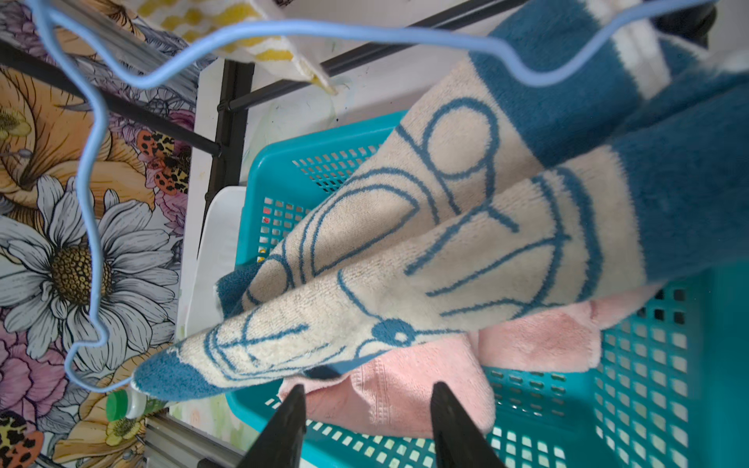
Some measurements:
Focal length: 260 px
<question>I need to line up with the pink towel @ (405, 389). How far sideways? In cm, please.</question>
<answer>Right: 3.2 centimetres.</answer>
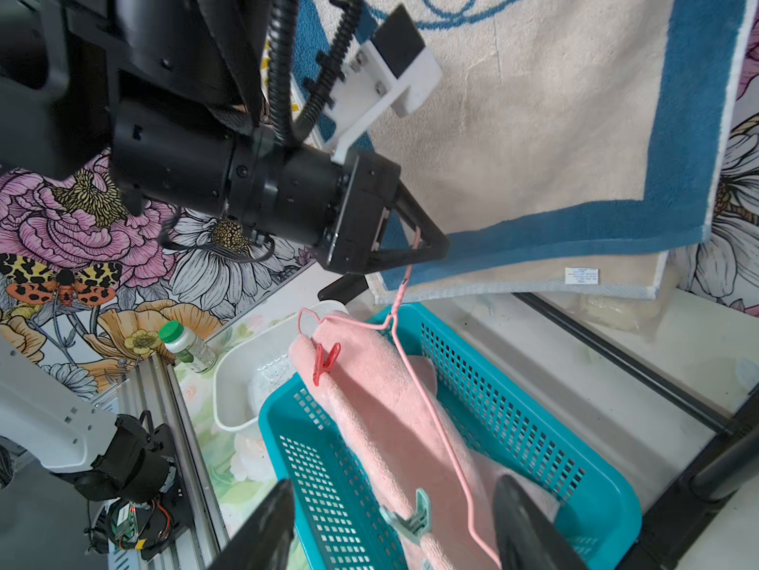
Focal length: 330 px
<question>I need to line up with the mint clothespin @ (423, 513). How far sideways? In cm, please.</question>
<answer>Right: 2.4 centimetres.</answer>
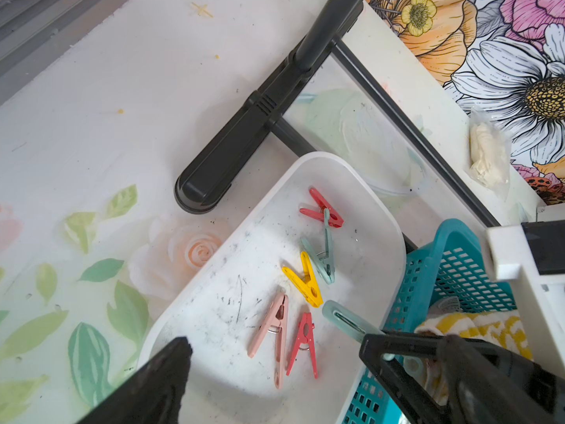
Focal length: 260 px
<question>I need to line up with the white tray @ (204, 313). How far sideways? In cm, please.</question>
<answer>Left: 10.3 centimetres.</answer>
